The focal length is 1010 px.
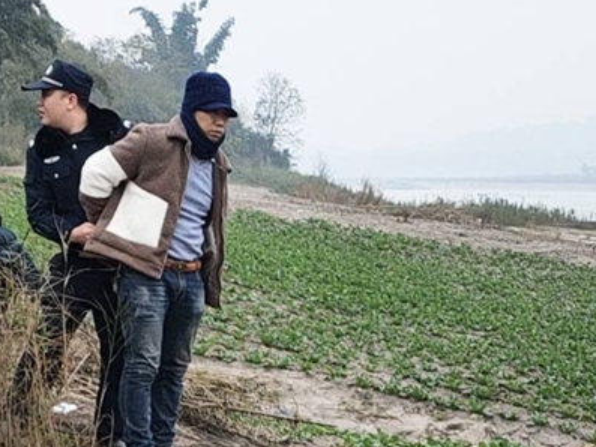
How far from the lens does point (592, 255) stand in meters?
24.1

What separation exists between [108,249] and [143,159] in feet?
1.20

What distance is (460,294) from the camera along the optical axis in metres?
14.8

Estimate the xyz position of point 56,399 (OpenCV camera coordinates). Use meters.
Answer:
(-0.80, 0.59, 3.35)

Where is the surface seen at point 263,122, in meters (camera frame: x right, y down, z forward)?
(-2.22, -6.52, 64.75)

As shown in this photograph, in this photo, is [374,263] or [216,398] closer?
[216,398]

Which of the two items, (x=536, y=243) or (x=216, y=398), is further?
(x=536, y=243)

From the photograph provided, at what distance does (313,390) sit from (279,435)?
195 cm

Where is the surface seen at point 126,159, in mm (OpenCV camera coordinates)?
(-644, -240, 3785)

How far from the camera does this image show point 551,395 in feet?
29.9

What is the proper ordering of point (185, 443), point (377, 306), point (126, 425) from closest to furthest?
point (126, 425), point (185, 443), point (377, 306)

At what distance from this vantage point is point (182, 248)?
3.91 meters

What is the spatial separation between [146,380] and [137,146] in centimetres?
88

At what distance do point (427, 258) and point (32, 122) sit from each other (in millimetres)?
19360

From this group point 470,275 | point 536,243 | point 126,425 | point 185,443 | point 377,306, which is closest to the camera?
point 126,425

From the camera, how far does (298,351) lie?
933 cm

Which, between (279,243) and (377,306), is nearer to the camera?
(377,306)

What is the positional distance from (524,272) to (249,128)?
149 ft

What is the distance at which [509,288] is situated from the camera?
16.2 meters

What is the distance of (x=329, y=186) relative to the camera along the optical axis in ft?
122

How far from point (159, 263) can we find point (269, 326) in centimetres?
661

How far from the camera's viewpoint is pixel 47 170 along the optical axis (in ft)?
13.1

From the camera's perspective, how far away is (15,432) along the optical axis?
3.10 metres
